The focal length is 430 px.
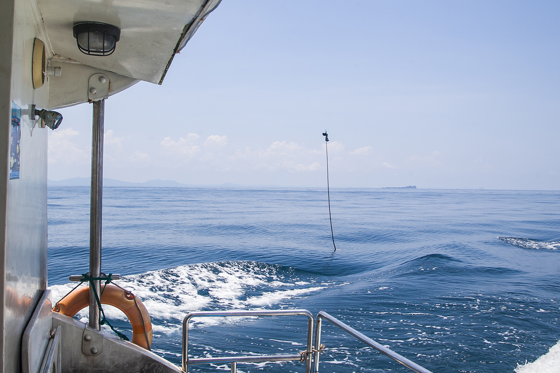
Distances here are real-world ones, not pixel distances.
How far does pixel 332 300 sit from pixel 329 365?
383 cm

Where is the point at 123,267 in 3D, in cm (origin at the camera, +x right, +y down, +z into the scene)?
(-501, 261, 1353)

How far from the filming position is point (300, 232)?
79.5 ft

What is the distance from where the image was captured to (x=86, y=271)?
1259cm

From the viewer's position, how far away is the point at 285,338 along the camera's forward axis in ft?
24.4

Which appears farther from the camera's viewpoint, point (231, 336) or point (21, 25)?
point (231, 336)

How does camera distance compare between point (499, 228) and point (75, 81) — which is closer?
point (75, 81)

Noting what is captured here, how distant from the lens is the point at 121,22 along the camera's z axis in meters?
1.99

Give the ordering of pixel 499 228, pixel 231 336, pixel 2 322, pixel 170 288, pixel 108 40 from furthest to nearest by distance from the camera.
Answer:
1. pixel 499 228
2. pixel 170 288
3. pixel 231 336
4. pixel 108 40
5. pixel 2 322

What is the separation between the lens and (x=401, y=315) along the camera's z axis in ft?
29.4

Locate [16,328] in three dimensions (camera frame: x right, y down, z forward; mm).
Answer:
(-978, 528, 1540)

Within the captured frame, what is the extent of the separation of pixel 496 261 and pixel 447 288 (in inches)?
216

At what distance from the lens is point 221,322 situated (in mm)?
8303

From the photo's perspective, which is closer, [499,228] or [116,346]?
[116,346]

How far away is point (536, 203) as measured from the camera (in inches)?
2388

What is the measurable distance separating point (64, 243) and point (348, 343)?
1414cm

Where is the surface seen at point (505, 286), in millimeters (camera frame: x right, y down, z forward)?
(6029, 2681, 11876)

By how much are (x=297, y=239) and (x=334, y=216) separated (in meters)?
15.9

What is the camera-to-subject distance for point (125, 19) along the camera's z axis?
195 centimetres

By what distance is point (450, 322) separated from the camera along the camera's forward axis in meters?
8.59

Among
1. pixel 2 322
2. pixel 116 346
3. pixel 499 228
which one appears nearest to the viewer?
pixel 2 322

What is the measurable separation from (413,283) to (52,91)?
10827 mm

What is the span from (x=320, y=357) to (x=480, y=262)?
10.7m
